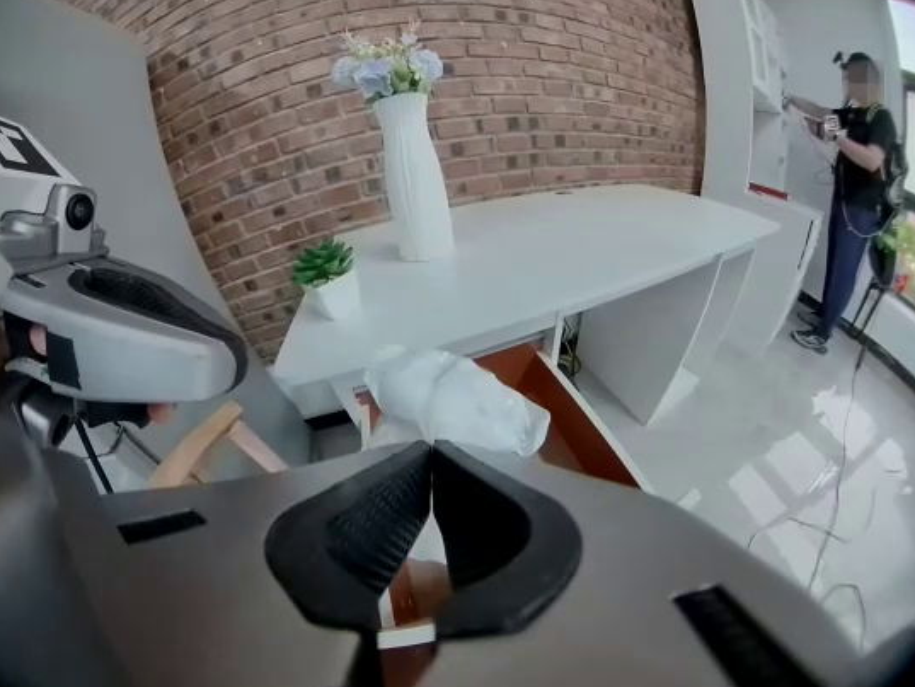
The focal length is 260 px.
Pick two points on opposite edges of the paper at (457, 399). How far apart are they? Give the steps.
Actual size ≈ 10.1 cm
Endpoints: (361, 385), (550, 413)
Size in the image = √((550 − 361)² + (413 − 385)²) = 191 px
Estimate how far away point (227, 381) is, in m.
0.09
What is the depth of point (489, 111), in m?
0.65
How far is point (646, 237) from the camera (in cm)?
36.2
